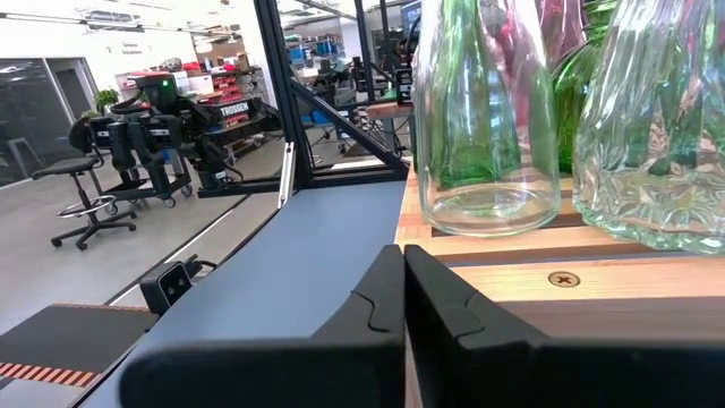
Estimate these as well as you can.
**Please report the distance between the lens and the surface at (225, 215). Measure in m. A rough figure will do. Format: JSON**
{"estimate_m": 2.8}

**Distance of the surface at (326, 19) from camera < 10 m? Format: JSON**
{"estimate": true}

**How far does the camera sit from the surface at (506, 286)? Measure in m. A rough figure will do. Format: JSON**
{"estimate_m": 0.1}

